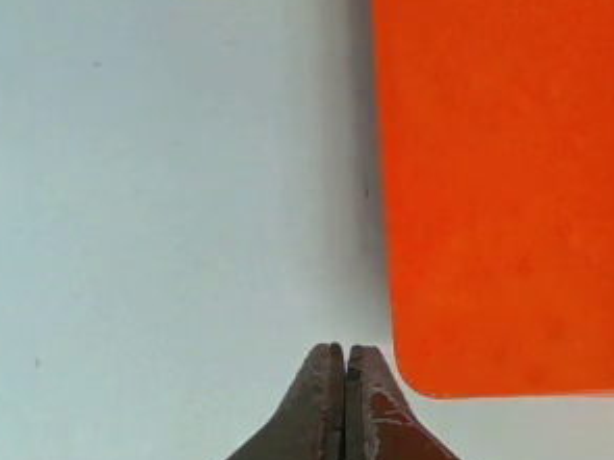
The range from the camera to pixel column 21, row 94 is 290 millimeters.
The camera is separated from pixel column 123, row 71 by 301 millimeters.
By my estimate, pixel column 602, row 325 is 270 millimeters from the camera.
